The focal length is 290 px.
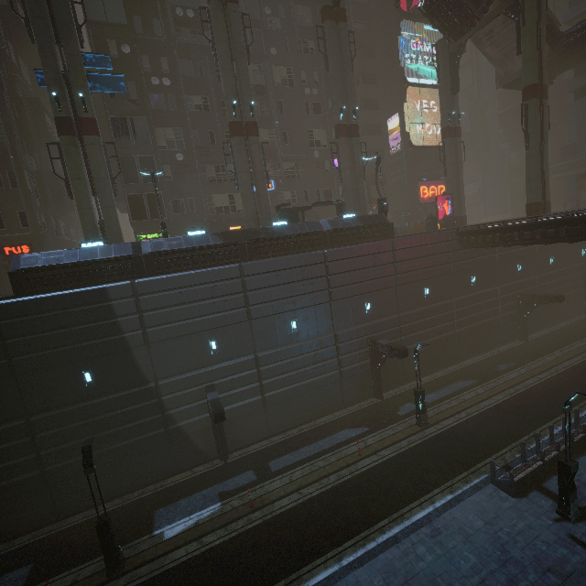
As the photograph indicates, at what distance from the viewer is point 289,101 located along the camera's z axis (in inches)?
1187

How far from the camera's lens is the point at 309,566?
11539 mm

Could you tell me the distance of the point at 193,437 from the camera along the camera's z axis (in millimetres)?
18078

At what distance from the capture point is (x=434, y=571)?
10.7 metres

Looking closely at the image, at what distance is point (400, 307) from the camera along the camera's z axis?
23.6 m

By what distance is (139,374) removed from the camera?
1666 centimetres

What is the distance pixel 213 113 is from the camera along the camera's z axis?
2742cm

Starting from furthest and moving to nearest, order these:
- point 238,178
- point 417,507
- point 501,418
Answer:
1. point 238,178
2. point 501,418
3. point 417,507

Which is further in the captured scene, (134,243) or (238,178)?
(238,178)

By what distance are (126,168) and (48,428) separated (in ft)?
63.2

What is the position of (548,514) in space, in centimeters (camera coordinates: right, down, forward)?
(1058, 917, 1216)

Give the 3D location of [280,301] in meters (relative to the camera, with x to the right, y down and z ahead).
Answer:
(-0.82, 0.58, 19.42)

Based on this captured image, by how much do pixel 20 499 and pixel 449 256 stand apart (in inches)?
1263

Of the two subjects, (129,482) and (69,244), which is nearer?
(129,482)

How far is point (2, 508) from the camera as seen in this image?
14.7 meters

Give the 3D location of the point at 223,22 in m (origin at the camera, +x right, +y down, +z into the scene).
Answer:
(-4.90, -19.19, 20.78)

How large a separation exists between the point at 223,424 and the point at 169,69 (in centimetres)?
2964

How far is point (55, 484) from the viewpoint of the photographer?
15500mm

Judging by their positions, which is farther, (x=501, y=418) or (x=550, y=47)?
(x=550, y=47)

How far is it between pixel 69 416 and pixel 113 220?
11837 mm

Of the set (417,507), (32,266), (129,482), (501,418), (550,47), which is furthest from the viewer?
(550,47)

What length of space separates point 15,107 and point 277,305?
2740cm

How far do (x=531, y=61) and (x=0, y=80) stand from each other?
1595 inches
